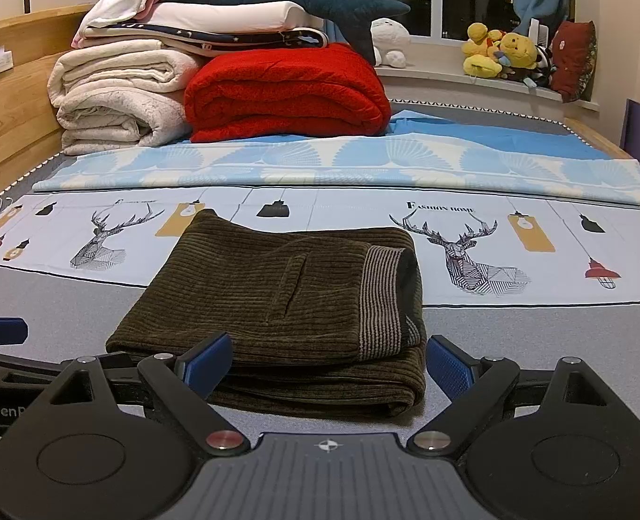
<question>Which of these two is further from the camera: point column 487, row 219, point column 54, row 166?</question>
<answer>point column 54, row 166</answer>
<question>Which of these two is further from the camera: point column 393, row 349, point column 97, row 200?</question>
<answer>point column 97, row 200</answer>
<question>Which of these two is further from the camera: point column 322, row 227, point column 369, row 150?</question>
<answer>point column 369, row 150</answer>
